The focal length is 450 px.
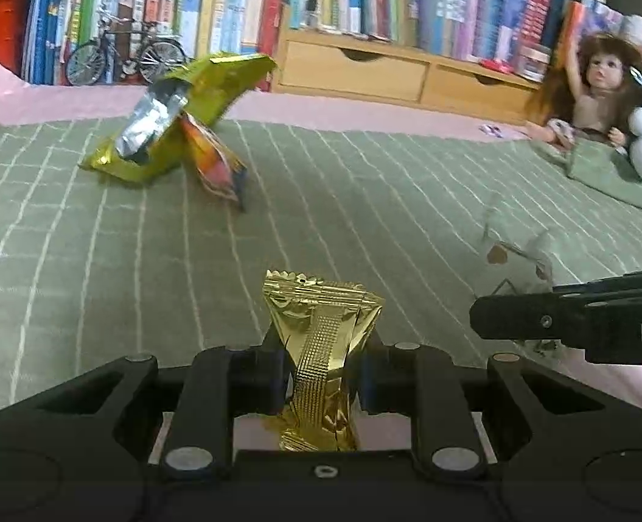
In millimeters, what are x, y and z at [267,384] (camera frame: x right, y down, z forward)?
(-12, 27, 98)

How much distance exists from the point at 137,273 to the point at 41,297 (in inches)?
2.27

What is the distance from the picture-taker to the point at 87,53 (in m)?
0.503

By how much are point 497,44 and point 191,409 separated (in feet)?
2.713

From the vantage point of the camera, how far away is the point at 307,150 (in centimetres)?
43.9

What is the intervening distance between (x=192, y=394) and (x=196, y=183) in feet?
0.917

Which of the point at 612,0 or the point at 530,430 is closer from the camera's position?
the point at 530,430

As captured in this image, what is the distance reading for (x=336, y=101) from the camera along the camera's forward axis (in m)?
0.620

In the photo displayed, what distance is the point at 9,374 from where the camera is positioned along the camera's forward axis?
168 millimetres

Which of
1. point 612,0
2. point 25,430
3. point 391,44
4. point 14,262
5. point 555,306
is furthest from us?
point 612,0

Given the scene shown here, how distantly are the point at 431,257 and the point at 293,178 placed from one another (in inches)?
5.32

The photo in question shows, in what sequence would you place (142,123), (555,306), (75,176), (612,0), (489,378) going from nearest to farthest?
(489,378) < (555,306) < (142,123) < (75,176) < (612,0)

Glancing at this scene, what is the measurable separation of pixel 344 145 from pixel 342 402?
0.386 meters

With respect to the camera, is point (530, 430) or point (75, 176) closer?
point (530, 430)

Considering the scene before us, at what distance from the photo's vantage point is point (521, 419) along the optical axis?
0.228 feet

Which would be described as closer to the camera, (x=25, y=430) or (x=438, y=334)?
(x=25, y=430)

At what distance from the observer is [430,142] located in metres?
0.533

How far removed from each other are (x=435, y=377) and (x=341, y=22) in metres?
0.679

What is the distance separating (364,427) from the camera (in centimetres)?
19.4

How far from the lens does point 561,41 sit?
0.671 m

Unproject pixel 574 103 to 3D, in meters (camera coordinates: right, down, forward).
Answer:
(0.445, -0.266, 0.670)

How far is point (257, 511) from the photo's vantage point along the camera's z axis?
5.2cm

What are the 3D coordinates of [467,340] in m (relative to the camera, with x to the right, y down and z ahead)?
(0.085, 0.047, 0.254)
